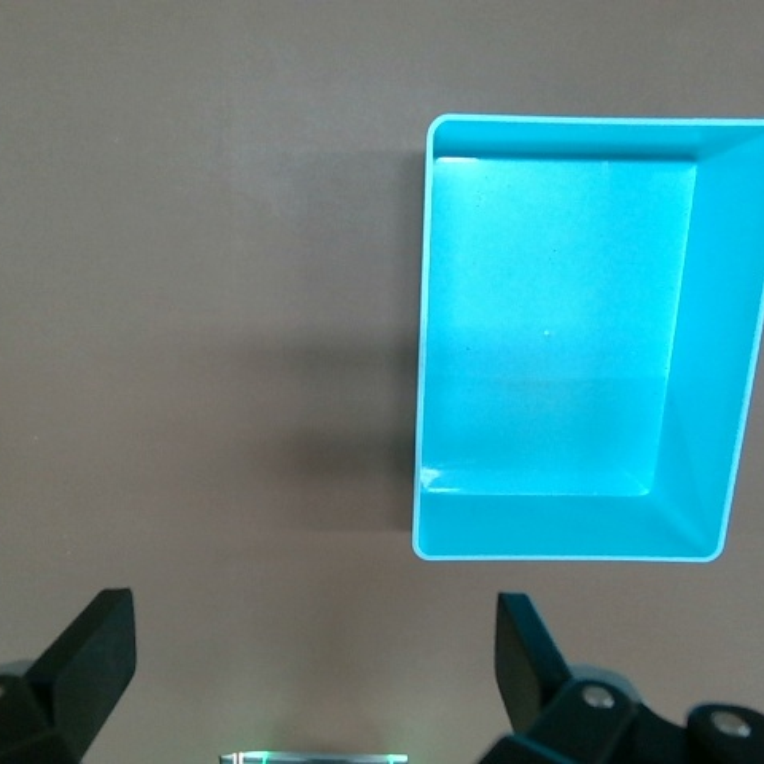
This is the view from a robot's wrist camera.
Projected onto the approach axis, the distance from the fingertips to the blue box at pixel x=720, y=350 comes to 30.7 centimetres.
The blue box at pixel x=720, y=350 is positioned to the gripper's right.
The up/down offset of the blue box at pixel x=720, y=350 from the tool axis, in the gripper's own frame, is 5.0 centimetres up.
